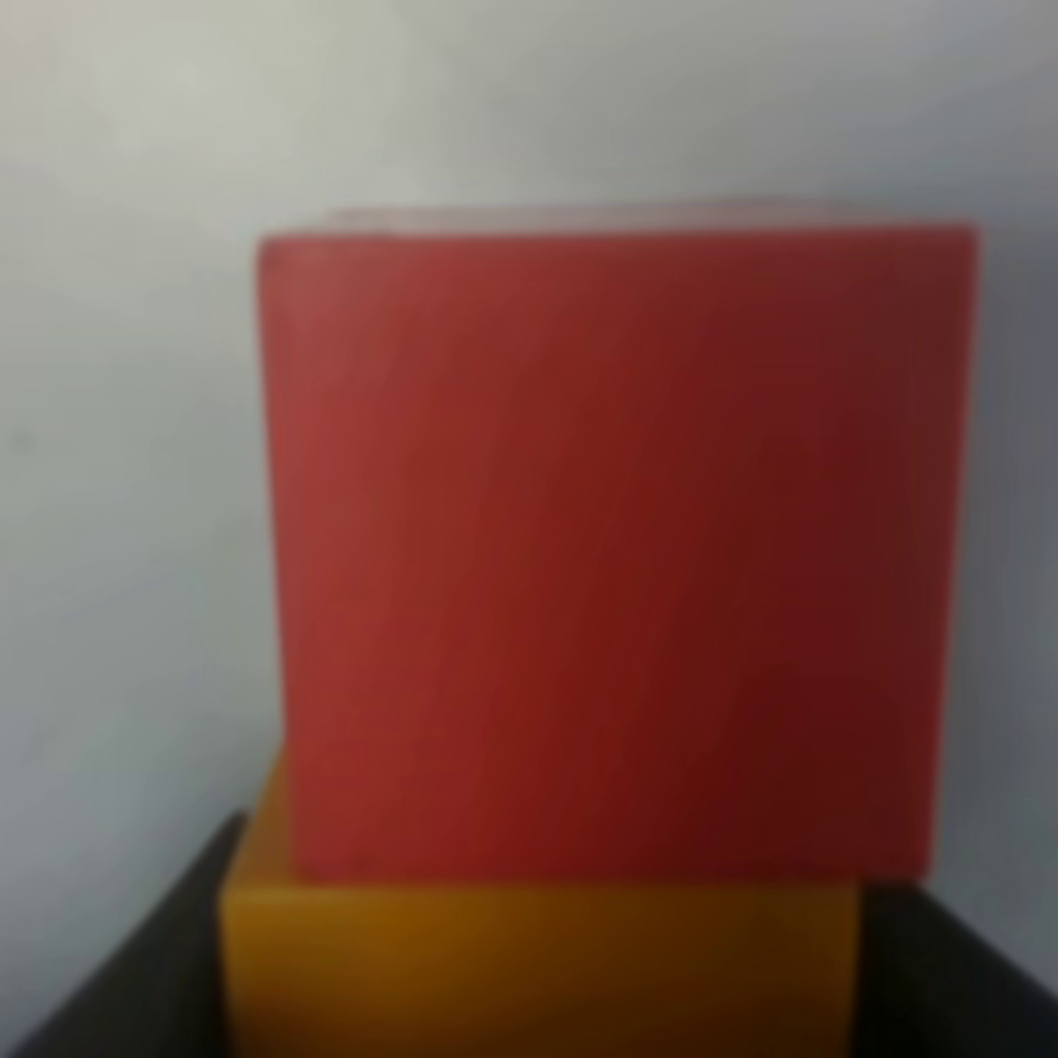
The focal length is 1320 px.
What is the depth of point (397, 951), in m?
0.093
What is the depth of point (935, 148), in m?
0.115
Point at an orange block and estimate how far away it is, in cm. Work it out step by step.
Position in the image: (534, 970)
Endpoints: (219, 910), (858, 910)
Size in the image = 858 - 219 = 639 px
Real size ≈ 4.4 cm
Depth = focal length × real size / size in the image = 1320 × 4.4 / 639 = 9.1 cm
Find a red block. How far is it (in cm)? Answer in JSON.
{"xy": [611, 554], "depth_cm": 8.1}
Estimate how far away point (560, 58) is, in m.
0.114
